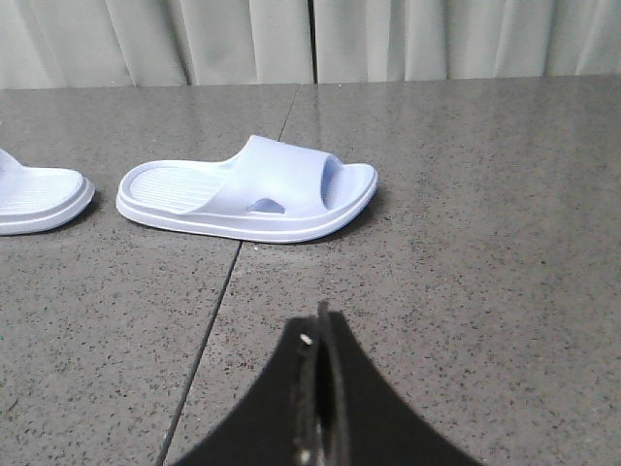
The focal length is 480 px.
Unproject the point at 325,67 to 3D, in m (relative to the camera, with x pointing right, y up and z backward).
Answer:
(0.027, 0.231, -0.716)

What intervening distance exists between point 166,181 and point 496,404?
0.328 meters

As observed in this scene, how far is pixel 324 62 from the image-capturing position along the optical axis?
0.711 meters

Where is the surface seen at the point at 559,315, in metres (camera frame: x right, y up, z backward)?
(0.166, -0.061, -0.317)

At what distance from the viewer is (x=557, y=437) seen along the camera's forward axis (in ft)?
0.820

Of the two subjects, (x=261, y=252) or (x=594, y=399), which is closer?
(x=594, y=399)

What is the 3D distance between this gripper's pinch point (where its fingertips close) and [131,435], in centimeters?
20.1

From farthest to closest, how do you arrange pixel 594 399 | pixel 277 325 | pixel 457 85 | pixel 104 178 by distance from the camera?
pixel 457 85 → pixel 104 178 → pixel 277 325 → pixel 594 399

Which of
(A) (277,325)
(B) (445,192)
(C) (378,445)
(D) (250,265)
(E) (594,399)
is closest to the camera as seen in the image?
(C) (378,445)

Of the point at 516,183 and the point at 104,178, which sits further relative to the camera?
the point at 104,178

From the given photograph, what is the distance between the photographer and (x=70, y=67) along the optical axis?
76.0cm

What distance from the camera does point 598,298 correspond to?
1.072ft

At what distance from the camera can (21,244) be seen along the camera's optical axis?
424 mm

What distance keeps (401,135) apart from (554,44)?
298 millimetres

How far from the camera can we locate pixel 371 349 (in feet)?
0.999

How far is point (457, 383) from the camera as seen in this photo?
28.0cm

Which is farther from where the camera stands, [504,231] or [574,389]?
[504,231]

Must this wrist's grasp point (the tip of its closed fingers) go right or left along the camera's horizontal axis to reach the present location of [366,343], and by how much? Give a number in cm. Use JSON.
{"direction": "right", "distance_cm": 3.5}

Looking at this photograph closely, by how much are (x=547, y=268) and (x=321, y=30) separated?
0.478 m

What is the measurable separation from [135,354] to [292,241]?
0.481 ft

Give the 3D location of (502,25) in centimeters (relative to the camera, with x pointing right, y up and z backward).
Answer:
(26.5, 26.7, -65.7)

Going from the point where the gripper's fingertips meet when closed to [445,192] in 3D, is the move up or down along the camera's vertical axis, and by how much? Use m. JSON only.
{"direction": "up", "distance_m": 0.059}

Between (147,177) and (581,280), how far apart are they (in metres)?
0.374

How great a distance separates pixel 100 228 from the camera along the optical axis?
0.436 metres

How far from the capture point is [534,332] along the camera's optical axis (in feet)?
1.008

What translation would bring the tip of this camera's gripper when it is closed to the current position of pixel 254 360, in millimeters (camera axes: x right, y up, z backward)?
(-36, -56, -187)

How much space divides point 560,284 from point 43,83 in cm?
80.0
